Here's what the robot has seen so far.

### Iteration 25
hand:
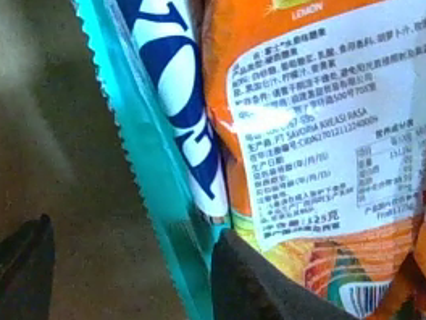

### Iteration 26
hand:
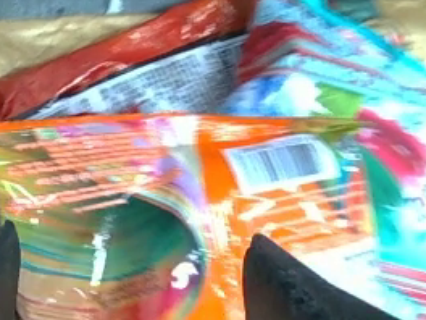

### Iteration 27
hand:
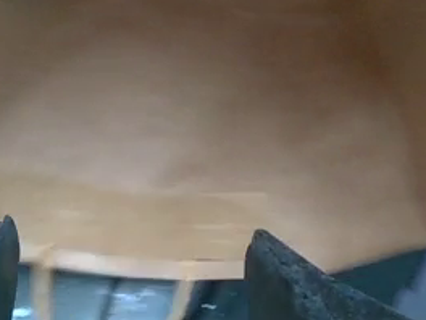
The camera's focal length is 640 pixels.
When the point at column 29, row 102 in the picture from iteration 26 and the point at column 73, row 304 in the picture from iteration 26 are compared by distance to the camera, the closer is the point at column 73, row 304 in the picture from iteration 26.
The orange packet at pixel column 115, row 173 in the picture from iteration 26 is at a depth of 18.4 cm.
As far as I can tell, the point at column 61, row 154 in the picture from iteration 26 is 18.0 cm from the camera.
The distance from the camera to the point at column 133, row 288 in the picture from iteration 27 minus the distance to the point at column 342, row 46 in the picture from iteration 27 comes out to -5.9 cm.
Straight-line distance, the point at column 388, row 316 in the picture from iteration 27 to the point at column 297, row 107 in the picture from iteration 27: 34.0 cm.
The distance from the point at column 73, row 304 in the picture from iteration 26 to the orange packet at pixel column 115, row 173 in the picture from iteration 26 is 3.9 cm.
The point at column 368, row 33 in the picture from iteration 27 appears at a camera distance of 44.0 cm.
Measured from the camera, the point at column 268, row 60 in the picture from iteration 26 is 23.7 cm away.
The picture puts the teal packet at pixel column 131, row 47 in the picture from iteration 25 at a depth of 12.7 cm.
